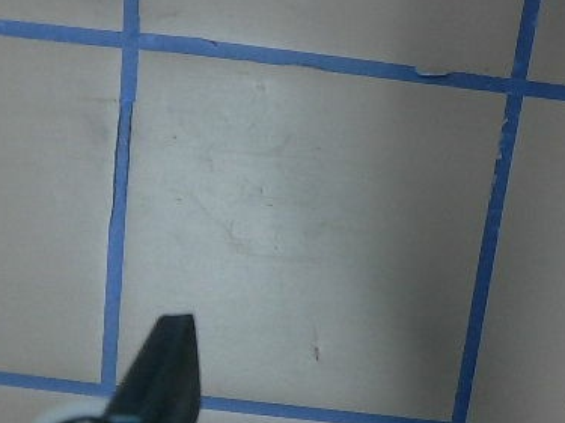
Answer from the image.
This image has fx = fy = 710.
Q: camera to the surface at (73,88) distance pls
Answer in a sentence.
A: The depth is 44.4 cm.
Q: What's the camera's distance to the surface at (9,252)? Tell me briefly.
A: Depth: 47.8 cm.
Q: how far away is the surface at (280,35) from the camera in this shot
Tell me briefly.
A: 42.4 cm.
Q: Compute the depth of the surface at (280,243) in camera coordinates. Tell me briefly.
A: Approximately 46.0 cm.
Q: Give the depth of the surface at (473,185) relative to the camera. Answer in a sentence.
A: Its depth is about 43.8 cm.
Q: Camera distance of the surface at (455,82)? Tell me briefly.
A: Around 42.1 cm.
